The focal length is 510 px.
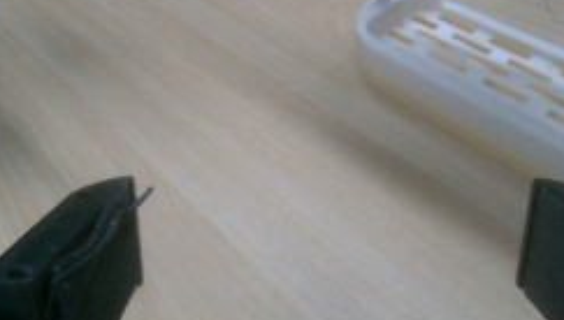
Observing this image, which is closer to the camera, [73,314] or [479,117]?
[73,314]

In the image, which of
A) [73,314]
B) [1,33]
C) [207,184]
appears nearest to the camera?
[73,314]

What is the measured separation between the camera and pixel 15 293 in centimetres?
6.2

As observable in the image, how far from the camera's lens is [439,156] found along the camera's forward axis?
220mm

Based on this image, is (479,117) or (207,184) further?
(207,184)

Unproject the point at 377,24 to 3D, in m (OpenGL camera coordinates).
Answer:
(0.048, 0.068, -0.253)

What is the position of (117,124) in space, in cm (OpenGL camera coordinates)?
(-8.6, 1.9, -26.5)

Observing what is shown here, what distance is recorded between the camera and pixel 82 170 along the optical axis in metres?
0.247

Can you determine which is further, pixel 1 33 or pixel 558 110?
pixel 1 33

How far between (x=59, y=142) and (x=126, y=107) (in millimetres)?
39

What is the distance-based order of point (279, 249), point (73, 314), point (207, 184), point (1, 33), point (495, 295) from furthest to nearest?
point (1, 33)
point (207, 184)
point (279, 249)
point (495, 295)
point (73, 314)

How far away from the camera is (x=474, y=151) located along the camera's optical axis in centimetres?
21.9

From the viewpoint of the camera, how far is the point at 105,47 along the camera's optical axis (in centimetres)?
31.0

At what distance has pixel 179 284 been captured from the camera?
19.8 cm

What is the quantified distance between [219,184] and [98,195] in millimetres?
140

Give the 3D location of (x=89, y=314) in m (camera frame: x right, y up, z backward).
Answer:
(-0.028, -0.023, -0.074)

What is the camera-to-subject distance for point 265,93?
10.35 inches

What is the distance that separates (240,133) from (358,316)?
10.8cm

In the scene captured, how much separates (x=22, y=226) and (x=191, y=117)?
0.094 meters

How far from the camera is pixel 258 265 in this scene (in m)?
0.199

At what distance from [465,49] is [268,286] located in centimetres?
14.9

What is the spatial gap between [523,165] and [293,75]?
4.80 inches

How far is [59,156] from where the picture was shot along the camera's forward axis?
255mm
